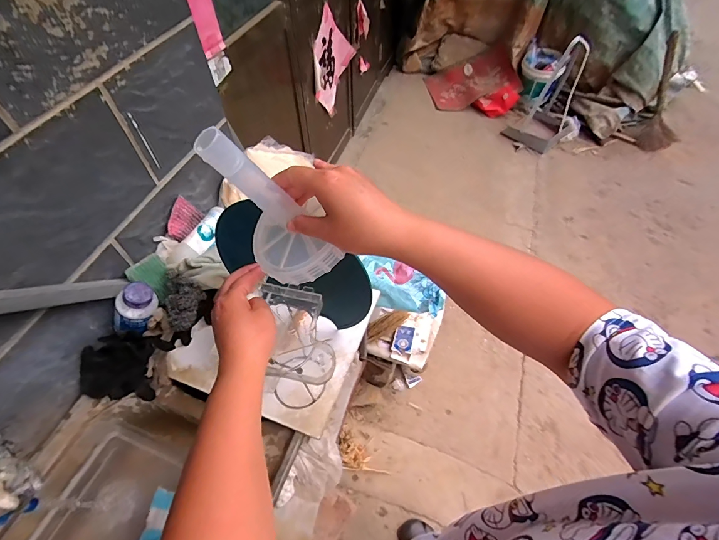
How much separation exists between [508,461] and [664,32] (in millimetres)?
2148

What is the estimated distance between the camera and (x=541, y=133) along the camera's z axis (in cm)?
203.3

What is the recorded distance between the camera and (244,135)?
1090mm

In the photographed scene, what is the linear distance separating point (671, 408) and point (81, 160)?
754 millimetres

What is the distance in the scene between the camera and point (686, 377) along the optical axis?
242 mm

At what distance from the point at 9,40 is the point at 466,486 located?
140.8cm

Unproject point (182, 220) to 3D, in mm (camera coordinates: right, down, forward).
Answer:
(-375, -104, 763)

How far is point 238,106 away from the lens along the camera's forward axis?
3.428 feet

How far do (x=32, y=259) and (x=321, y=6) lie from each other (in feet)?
4.275

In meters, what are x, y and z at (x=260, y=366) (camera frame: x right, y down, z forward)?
(-0.099, 0.097, 0.359)

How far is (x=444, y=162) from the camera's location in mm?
1928

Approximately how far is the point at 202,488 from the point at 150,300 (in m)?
0.459

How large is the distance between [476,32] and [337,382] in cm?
236.6

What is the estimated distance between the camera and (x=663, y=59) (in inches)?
72.05

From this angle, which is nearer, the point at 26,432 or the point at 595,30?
the point at 26,432

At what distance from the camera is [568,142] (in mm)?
2032

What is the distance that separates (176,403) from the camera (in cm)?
64.3

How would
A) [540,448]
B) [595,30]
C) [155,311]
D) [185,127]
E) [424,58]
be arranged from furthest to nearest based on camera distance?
1. [424,58]
2. [595,30]
3. [540,448]
4. [185,127]
5. [155,311]

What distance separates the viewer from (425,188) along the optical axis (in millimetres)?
1903

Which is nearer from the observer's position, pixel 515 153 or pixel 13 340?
pixel 13 340

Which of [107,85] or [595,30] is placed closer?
[107,85]

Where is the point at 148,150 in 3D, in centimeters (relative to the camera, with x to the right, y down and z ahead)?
(-38.5, -21.8, 66.1)

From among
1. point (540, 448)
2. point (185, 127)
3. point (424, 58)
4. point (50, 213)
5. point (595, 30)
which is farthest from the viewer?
point (424, 58)
